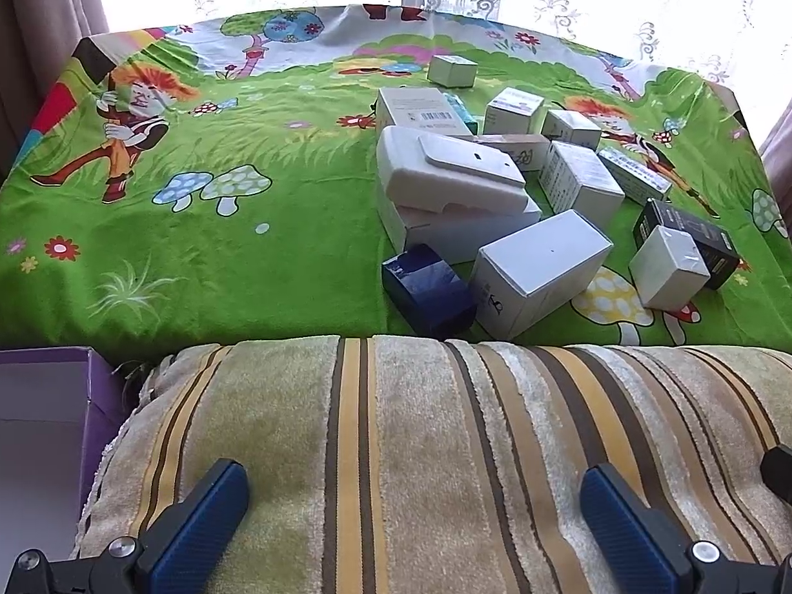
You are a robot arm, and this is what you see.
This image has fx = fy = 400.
Prompt: Horizontally in the photo, is the path from the bright green cartoon cloth at (177, 263) to the dark blue box at (428, 296) to the right or to the left?
Response: right

Prompt: Is the dark blue box at (428, 296) over 1.7 cm across?
Response: yes

Prompt: Okay, so there's the dark blue box at (428, 296). Is the striped cushion at (422, 514) closer to the camera than that, or farther?
Response: closer

Prompt: When the bright green cartoon cloth at (177, 263) is moved over to the striped cushion at (422, 514), does it end up farther from the camera or closer to it?
Response: closer

Prompt: Down or up: in the picture, where is the striped cushion at (422, 514) compared with the dark blue box at (428, 296)?
Response: down

